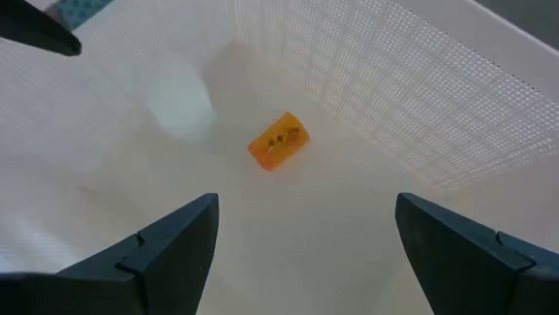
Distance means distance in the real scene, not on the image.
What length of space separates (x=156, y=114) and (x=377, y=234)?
29.2cm

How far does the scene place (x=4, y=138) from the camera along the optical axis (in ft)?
0.829

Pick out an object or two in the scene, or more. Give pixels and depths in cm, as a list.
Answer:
- small orange vial (278, 141): 37.1 cm

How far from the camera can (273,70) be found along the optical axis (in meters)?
0.407

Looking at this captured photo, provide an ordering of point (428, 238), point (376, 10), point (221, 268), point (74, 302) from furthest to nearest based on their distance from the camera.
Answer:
point (221, 268), point (376, 10), point (428, 238), point (74, 302)

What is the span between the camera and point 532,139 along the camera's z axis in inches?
9.50

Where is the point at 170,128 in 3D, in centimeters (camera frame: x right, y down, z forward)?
(-13.0, -3.5, 38.3)

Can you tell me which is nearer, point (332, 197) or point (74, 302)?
point (74, 302)

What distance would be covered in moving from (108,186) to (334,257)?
27.0 cm

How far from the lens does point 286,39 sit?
13.84 inches

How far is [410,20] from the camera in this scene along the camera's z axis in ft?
0.792

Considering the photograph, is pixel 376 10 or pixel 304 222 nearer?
pixel 376 10

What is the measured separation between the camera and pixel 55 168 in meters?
0.309

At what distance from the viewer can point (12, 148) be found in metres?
0.261

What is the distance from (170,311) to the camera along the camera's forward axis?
7.1 cm

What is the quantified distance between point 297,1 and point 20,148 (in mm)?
279

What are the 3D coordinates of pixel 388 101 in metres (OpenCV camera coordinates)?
(0.110, -0.057, 0.317)

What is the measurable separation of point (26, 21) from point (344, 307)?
1.083 feet
